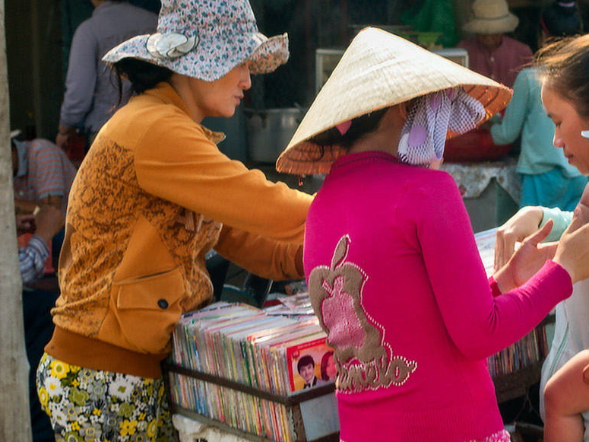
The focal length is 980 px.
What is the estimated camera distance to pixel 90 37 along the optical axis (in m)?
6.56

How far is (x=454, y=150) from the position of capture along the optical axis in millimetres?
6155

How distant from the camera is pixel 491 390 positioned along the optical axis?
199cm

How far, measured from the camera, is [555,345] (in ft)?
7.67

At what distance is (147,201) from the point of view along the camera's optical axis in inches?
100

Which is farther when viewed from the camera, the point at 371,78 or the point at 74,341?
the point at 74,341

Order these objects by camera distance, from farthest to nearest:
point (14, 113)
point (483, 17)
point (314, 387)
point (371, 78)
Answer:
point (14, 113) > point (483, 17) > point (314, 387) > point (371, 78)

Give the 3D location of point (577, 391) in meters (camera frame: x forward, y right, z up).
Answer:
(2.12, 0.60, -0.36)

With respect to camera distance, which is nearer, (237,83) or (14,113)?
(237,83)

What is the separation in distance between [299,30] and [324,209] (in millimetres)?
6262

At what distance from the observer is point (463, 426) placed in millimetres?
1907

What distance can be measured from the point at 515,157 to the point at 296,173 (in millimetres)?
4395

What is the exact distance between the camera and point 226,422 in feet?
8.35

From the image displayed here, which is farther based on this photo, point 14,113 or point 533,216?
point 14,113

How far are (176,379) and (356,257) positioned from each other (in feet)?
3.21

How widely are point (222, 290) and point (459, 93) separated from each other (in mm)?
1594

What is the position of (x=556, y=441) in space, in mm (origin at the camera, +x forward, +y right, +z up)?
(2171, 569, -478)

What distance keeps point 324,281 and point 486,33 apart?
5.33 metres

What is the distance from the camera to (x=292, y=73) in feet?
26.7

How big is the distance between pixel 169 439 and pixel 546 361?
1.08m

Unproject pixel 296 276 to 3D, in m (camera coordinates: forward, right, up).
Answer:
(2.94, 0.00, -0.16)

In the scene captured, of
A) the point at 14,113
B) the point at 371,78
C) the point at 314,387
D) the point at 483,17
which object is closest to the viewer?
the point at 371,78

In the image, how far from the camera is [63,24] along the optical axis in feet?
32.7
